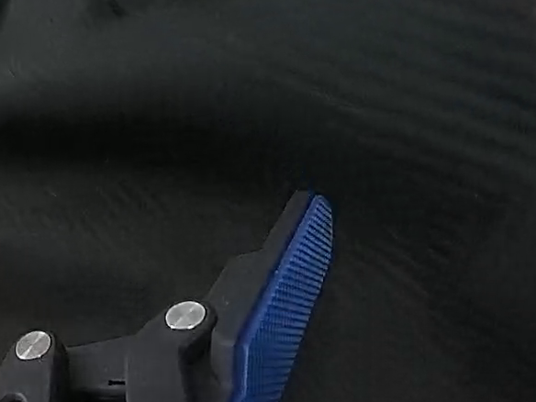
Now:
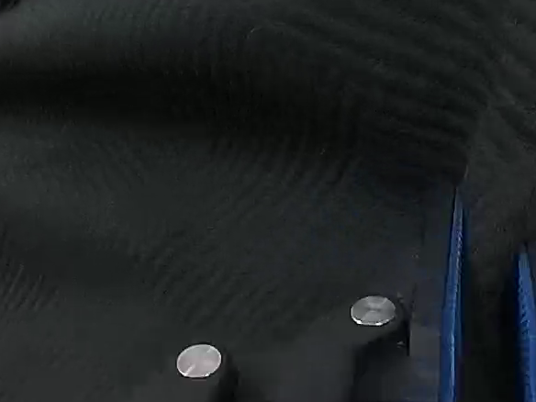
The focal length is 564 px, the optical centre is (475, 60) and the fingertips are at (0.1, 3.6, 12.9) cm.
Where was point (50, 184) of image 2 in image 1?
[46, 226]
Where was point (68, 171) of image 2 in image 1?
[62, 215]
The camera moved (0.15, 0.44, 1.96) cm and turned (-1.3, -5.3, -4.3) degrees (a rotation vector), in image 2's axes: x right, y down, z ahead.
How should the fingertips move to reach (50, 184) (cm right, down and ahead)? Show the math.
In image 1: (46, 226)
Lens distortion: too large to triangulate
Estimated depth ≈ 16.2 cm
Right of the camera ≈ -15.8 cm
Down from the camera ≈ 4.6 cm
From the fingertips = (right, down, depth) − fingertips = (-15.8, 4.6, 16.2) − (0.1, 3.6, 12.9) = (-15.9, 1.0, 3.3) cm
Between the fingers? no
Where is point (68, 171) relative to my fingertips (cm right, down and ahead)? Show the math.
In image 1: (62, 215)
Lens distortion: too large to triangulate
Estimated depth ≈ 16.4 cm
Right of the camera ≈ -14.9 cm
Down from the camera ≈ 4.0 cm
From the fingertips = (right, down, depth) − fingertips = (-14.9, 4.0, 16.4) − (0.1, 3.6, 12.9) = (-15.0, 0.4, 3.5) cm
Between the fingers? no
